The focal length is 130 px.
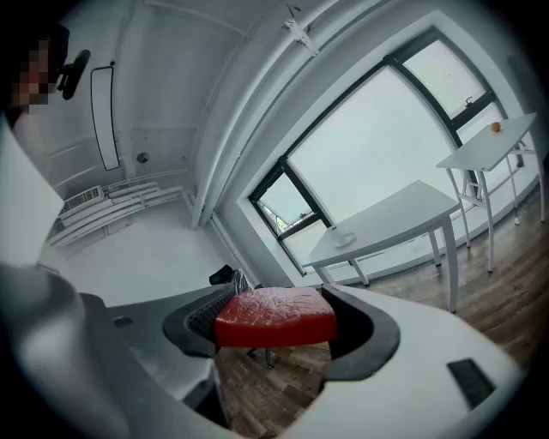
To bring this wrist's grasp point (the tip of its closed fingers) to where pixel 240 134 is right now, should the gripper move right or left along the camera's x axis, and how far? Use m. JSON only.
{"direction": "left", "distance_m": 0.336}

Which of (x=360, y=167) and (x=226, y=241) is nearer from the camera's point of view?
(x=360, y=167)

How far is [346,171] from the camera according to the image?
1.281 meters

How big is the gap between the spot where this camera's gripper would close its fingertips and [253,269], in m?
2.580

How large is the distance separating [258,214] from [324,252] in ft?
5.007

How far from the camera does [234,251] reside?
2285 mm

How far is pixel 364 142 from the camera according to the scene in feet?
3.468

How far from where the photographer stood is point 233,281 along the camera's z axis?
154.1 cm

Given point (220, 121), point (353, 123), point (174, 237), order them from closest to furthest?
point (353, 123)
point (220, 121)
point (174, 237)

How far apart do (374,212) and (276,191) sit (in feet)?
4.842

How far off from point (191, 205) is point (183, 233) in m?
0.592

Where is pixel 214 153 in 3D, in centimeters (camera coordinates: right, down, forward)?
(-61.0, -64.7, 112.8)

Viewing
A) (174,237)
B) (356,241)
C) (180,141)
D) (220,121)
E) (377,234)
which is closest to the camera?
(377,234)

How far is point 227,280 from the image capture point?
157.1cm

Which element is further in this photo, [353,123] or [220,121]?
[220,121]

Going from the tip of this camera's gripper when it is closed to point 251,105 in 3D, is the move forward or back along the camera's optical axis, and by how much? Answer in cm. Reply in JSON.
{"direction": "forward", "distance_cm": 81.1}

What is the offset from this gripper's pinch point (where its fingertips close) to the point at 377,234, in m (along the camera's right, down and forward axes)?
(0.516, 0.028, 0.447)

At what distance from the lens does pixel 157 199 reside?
1944 mm

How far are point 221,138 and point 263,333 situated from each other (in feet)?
4.352

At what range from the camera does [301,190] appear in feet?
5.290

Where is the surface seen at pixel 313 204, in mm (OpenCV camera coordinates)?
(472, -176, 1580)

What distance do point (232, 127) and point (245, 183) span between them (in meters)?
0.856

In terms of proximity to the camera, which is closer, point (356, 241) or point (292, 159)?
point (356, 241)

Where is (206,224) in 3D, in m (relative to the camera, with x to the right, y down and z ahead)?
(-1.492, 0.123, 2.584)

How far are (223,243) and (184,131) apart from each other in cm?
227.3

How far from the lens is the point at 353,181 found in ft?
4.192

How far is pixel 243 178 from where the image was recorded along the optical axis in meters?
1.770
